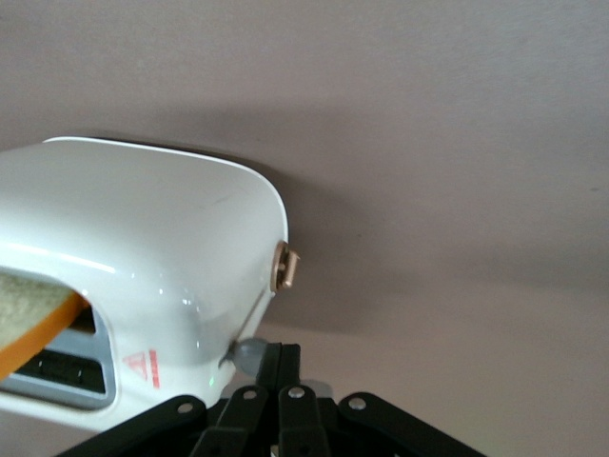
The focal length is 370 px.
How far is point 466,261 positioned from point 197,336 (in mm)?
221

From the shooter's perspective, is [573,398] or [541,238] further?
[573,398]

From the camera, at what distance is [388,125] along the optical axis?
0.267 meters

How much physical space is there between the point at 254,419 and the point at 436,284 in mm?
243

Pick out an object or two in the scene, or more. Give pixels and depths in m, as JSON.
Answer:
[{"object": "toaster button", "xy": [249, 355], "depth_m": 0.187}]

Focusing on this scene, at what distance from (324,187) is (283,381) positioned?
194 millimetres

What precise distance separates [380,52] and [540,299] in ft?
0.762

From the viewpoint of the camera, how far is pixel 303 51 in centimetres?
25.8

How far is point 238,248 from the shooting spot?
0.209 meters

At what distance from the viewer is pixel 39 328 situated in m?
0.166

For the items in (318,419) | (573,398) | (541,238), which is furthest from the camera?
(573,398)

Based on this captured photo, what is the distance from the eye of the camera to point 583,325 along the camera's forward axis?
30.0 centimetres

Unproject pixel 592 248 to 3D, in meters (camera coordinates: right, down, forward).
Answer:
(0.215, 0.015, 0.275)

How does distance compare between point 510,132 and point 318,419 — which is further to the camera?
point 510,132

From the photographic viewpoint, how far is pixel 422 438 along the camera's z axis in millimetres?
86

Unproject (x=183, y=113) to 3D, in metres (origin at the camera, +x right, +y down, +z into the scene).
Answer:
(-0.099, -0.091, 0.289)

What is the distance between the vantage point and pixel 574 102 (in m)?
0.241

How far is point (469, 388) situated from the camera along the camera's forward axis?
343mm
